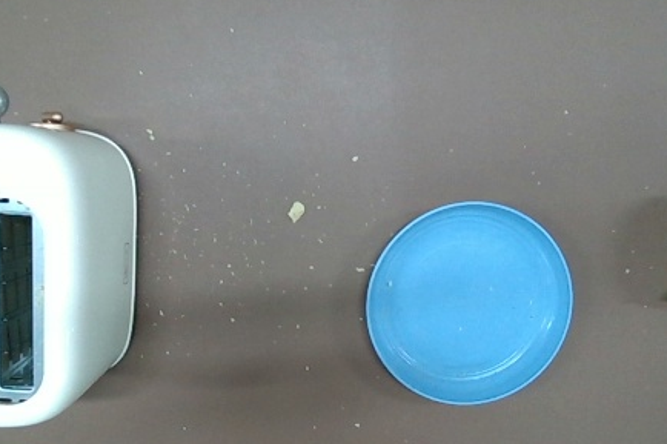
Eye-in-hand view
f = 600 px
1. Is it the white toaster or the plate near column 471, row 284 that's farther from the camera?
plate
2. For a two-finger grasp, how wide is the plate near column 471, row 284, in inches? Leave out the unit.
7.8
